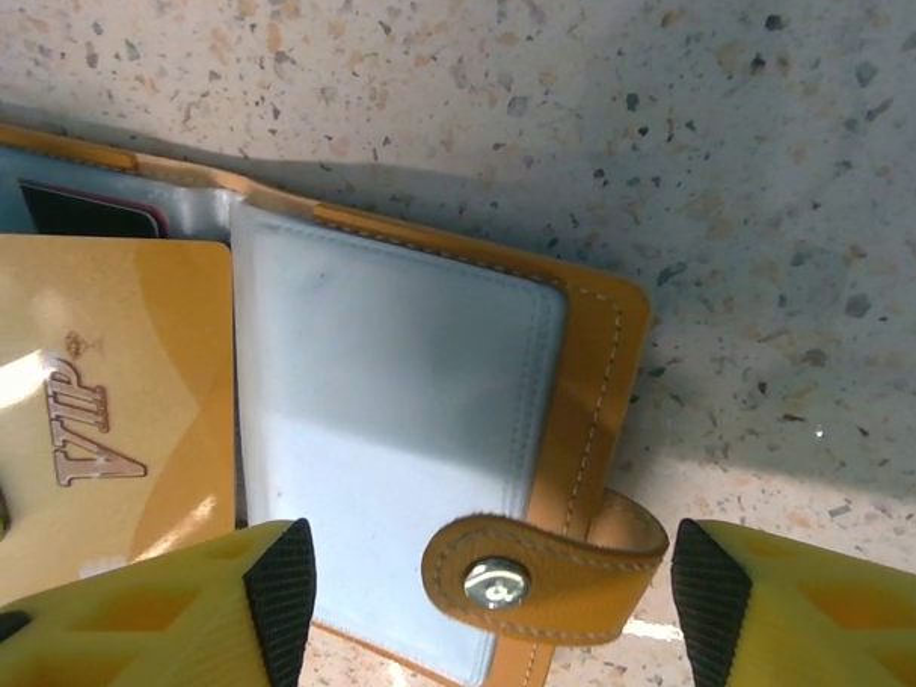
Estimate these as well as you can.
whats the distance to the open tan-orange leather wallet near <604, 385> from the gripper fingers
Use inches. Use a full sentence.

From the fingertips, the distance to the open tan-orange leather wallet near <604, 385> comes to 1.2 inches.

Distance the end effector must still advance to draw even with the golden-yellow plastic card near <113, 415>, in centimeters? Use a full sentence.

The remaining forward travel before the fingers are even with the golden-yellow plastic card near <113, 415> is 2.6 centimeters.

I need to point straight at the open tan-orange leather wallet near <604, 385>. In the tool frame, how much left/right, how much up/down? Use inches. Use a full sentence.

The alignment correction needed for the open tan-orange leather wallet near <604, 385> in the tool frame is 0.7 inches right and 0.9 inches up.

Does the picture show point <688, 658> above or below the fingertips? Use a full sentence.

In the picture, point <688, 658> is below the fingertips.

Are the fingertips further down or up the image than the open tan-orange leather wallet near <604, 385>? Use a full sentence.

The fingertips are further down in the image.

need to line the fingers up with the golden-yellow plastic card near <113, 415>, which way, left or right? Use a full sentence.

With respect to the fingers, the golden-yellow plastic card near <113, 415> is located on the left.

